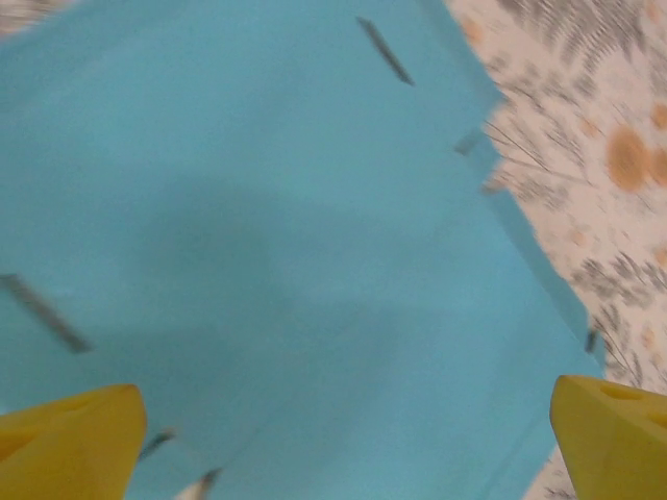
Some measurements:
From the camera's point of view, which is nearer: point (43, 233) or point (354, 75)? Point (43, 233)
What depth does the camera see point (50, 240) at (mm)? 159 millimetres
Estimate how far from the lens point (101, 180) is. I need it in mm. 166 millimetres
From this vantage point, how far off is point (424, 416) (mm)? 219 millimetres
